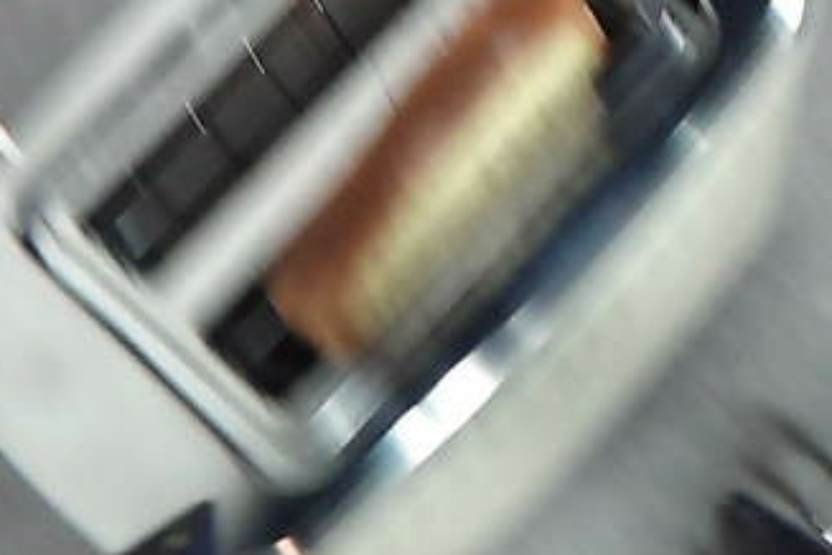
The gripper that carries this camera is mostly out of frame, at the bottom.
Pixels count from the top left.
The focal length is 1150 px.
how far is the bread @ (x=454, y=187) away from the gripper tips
164 mm
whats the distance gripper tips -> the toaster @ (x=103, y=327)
200 mm
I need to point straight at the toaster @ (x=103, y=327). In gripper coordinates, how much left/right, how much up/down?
left by 97 mm, down by 42 mm
